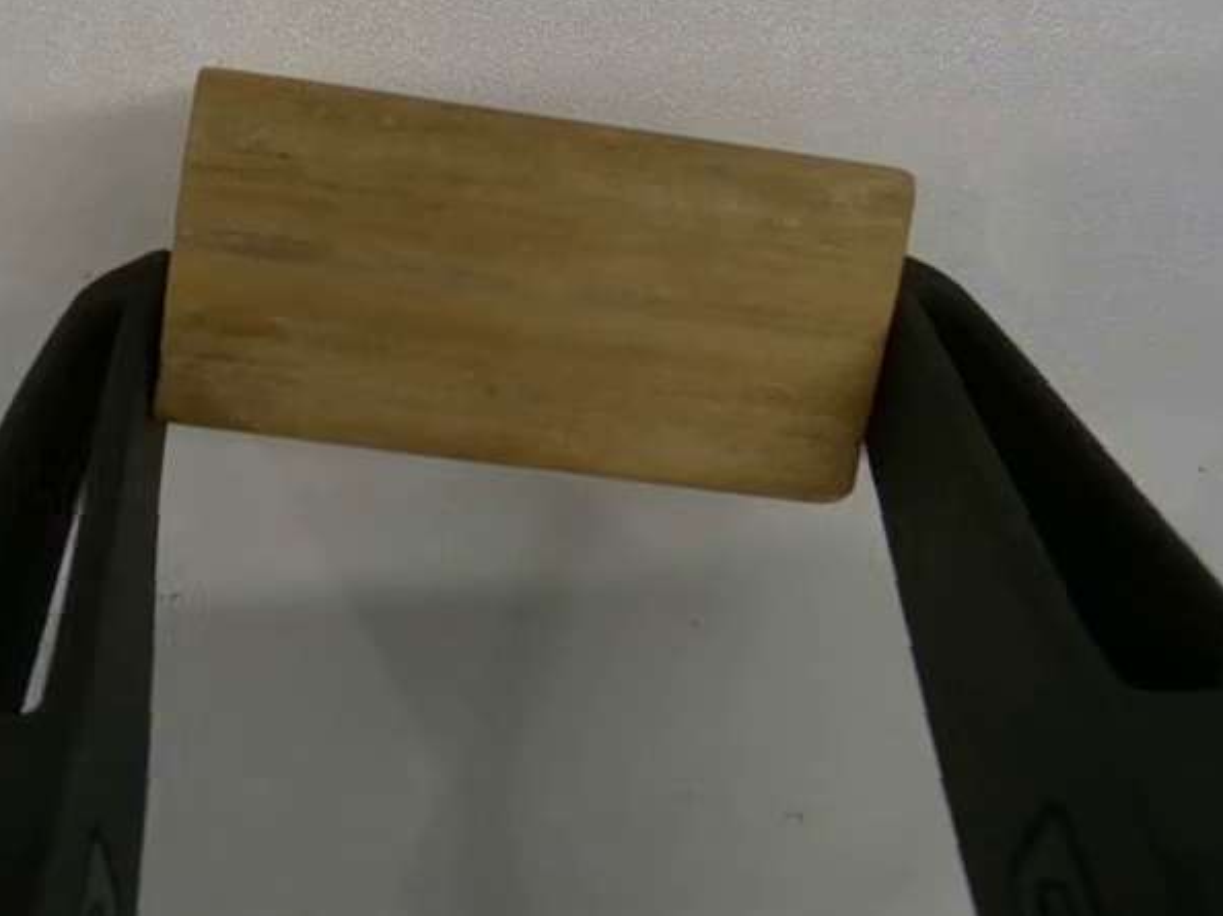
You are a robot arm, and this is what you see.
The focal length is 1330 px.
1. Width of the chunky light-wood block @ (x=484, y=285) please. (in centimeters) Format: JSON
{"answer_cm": 3.0}
